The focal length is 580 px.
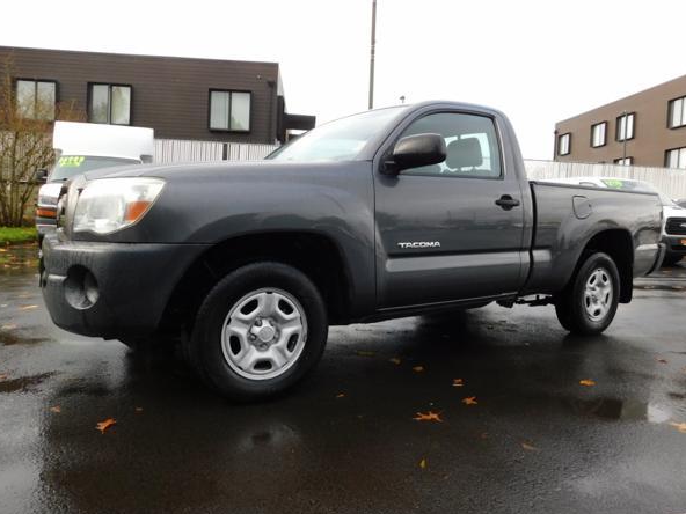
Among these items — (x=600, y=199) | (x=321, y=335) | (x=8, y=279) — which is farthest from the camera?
(x=8, y=279)

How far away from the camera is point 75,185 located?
3376mm

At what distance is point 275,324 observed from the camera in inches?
133

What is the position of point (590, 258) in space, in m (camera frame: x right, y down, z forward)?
(2.20, 0.01, 5.15)

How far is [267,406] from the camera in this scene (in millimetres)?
3371

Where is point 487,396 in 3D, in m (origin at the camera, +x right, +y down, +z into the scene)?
(0.92, 0.89, 3.71)

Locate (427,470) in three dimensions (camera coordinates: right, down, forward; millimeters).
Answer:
(388, 988, 2689)

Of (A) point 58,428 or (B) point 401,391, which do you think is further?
(B) point 401,391

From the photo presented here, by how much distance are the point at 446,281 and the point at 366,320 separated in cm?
63

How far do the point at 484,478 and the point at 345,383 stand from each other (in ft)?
4.62

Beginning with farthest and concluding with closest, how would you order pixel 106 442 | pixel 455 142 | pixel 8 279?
pixel 8 279, pixel 455 142, pixel 106 442

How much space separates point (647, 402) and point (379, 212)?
82.4 inches

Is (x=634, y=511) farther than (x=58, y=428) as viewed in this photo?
No

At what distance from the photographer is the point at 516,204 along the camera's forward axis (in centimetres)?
436

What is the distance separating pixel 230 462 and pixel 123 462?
0.49 meters

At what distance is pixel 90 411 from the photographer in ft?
10.7

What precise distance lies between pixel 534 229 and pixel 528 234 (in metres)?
0.08

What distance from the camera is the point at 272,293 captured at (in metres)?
3.35

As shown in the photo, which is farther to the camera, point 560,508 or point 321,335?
point 321,335

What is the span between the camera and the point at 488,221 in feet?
13.7

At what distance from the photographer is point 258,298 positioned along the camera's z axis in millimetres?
3316

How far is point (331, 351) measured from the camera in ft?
15.5

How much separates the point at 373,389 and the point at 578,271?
2432 millimetres
